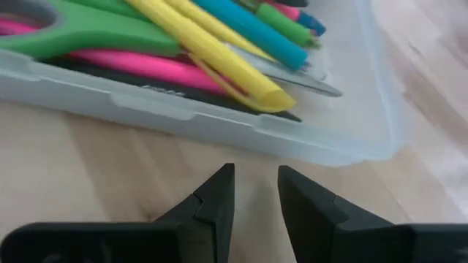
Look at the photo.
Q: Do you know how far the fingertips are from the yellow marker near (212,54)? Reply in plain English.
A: Close to 56 millimeters.
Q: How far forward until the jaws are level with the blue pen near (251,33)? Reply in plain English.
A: Close to 23 millimeters.
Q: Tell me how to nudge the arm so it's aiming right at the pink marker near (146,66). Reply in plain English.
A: Slide 47 millimeters left and 47 millimeters up.
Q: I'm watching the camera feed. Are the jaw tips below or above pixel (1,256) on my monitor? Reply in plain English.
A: The jaw tips appear above pixel (1,256) in the photo.
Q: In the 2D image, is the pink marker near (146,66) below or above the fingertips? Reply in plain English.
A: In the 2D image, the pink marker near (146,66) is above the fingertips.
